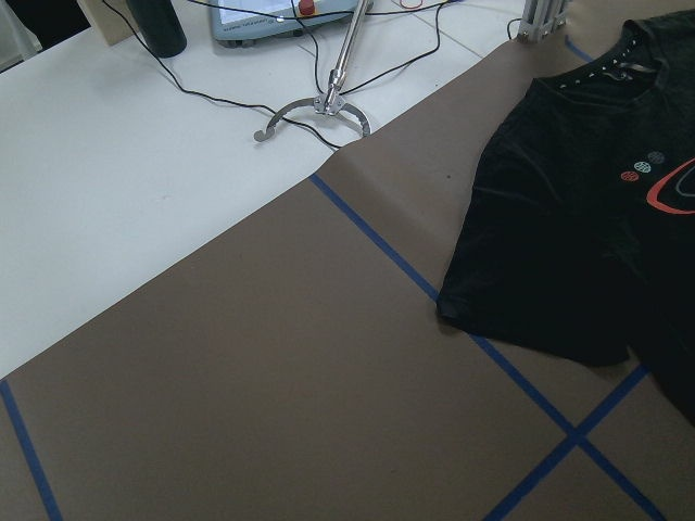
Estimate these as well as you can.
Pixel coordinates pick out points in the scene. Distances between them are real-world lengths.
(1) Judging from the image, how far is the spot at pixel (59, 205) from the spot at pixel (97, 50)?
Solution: 37.1 cm.
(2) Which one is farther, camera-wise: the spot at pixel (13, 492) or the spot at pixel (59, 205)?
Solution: The spot at pixel (59, 205).
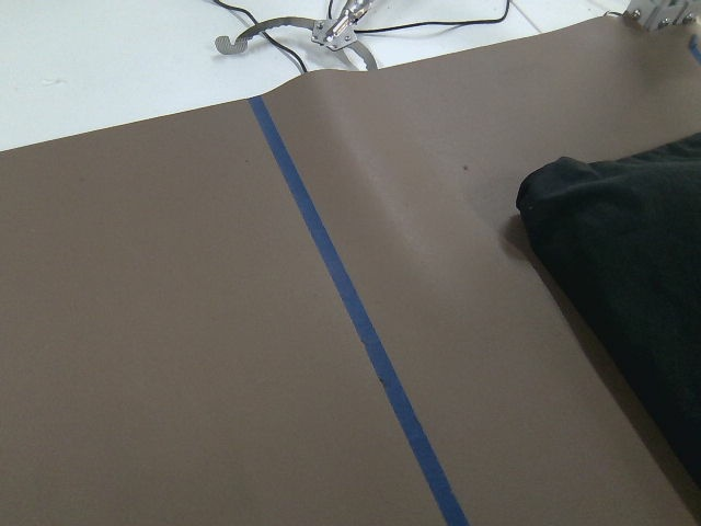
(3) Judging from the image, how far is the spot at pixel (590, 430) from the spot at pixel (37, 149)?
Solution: 38.3 cm.
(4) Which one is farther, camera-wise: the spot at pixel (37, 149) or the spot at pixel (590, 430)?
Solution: The spot at pixel (37, 149).
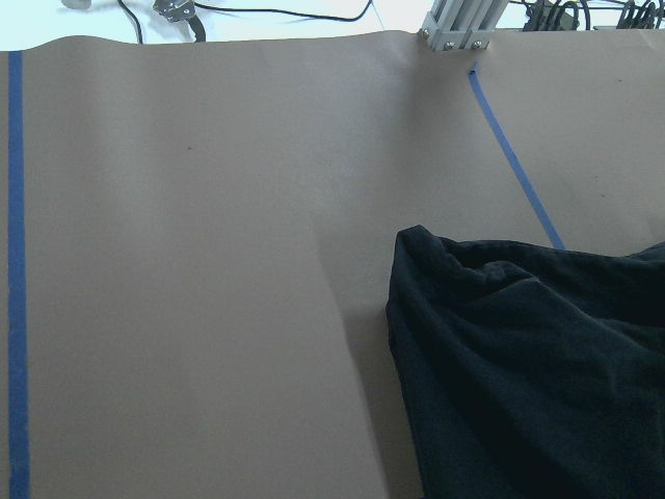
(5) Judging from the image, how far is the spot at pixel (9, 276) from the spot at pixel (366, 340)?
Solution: 23.3 cm.
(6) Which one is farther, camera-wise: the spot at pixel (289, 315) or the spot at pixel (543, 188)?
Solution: The spot at pixel (543, 188).
